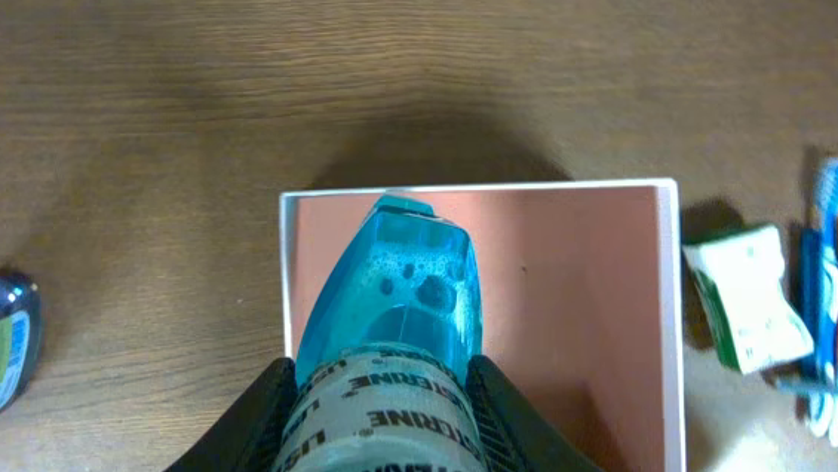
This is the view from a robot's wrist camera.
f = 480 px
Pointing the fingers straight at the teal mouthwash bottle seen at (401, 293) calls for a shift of 0.2 inches right and 0.6 inches up.
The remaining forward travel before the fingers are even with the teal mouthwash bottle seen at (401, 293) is 0.4 inches.
